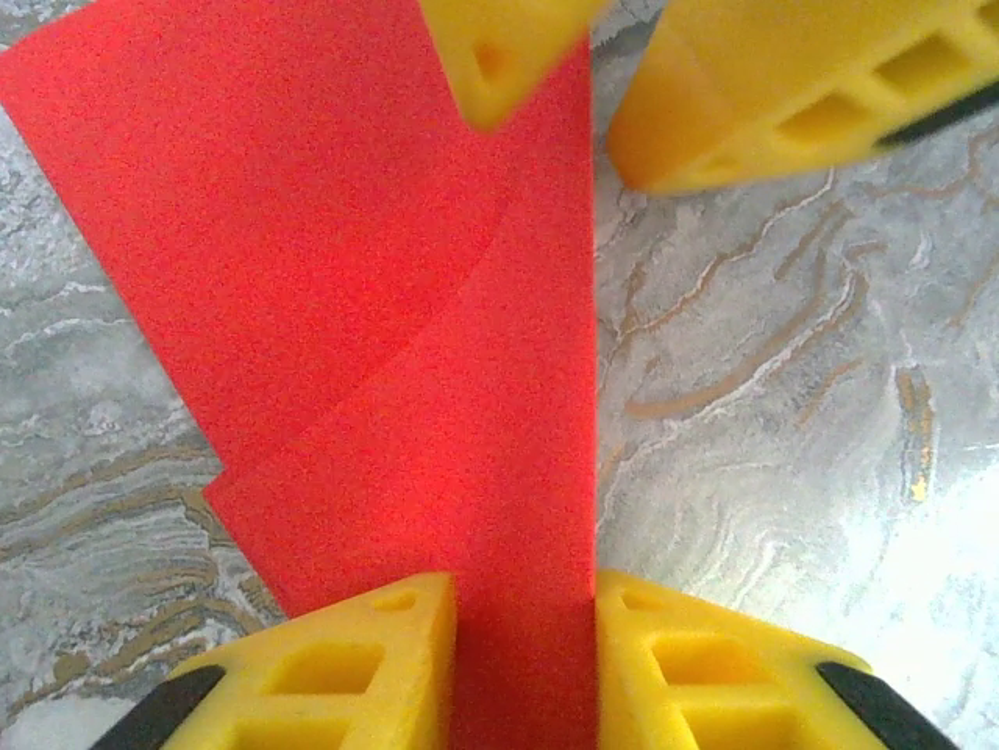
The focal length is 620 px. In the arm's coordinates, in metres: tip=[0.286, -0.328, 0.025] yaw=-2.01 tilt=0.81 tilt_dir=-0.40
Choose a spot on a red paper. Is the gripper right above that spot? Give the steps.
Red paper: at (355, 272)
Spot straight below the gripper: (516, 606)
Error right in the image ~ -0.031 m
Error up in the image ~ 0.058 m
Image right, in the arm's axes = (cos(yaw), sin(yaw)) = (cos(-2.01), sin(-2.01)) = (-0.425, -0.905)
Image up, in the arm's axes = (-sin(yaw), cos(yaw)) = (0.905, -0.425)
Move = error right * image right + error up * image up = -0.031 * (-0.425, -0.905) + 0.058 * (0.905, -0.425) = (0.066, 0.003) m
Goal = tip + move = (0.286, -0.328) + (0.066, 0.003) = (0.352, -0.325) m
Distance to move = sqrt(0.066**2 + 0.003**2) = 0.066 m
Lined up (within 0.02 m)? 0.066 >= 0.02, so no
